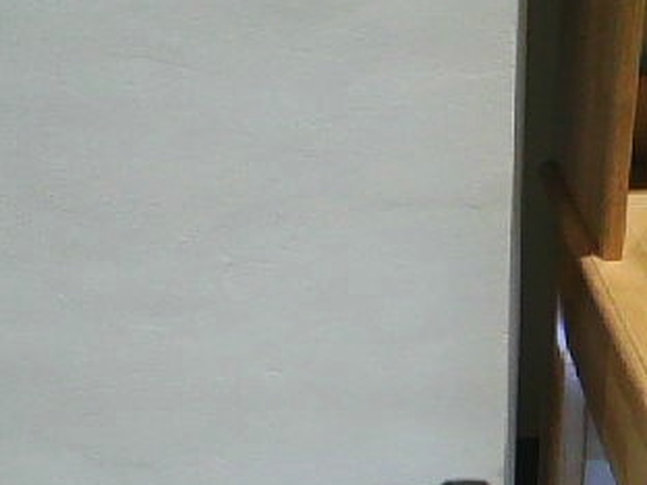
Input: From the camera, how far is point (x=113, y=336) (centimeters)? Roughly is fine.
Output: about 76 cm
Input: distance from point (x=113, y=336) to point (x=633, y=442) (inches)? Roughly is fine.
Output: about 15 in
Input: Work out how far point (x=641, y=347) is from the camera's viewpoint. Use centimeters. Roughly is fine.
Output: about 60 cm
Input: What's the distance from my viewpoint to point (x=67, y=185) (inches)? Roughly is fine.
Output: about 28 in
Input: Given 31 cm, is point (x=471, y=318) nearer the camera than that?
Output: no
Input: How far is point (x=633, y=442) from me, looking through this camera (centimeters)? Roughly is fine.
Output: about 58 cm
